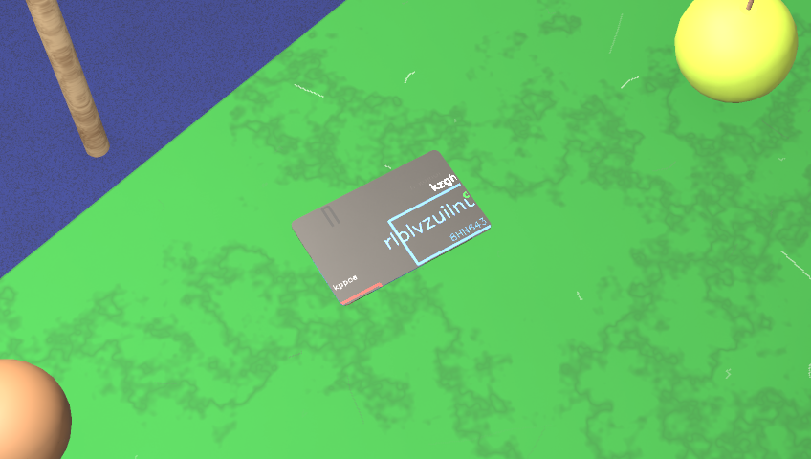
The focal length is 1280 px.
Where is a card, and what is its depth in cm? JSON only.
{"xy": [390, 227], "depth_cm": 63.5}
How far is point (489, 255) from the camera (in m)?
0.628
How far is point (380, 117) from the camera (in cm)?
66.8
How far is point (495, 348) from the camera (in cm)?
60.4
